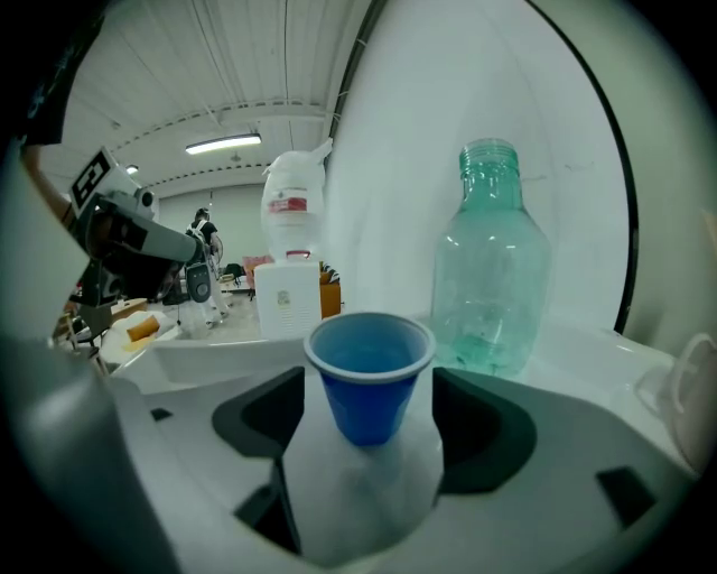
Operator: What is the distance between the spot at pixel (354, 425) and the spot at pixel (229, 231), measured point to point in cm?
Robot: about 453.1 cm
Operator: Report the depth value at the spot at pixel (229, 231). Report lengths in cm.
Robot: about 317.5 cm
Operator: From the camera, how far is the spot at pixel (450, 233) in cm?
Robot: about 16.7 cm
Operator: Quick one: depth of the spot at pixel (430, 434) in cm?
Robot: about 9.3 cm
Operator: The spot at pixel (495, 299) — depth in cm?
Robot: about 12.9 cm
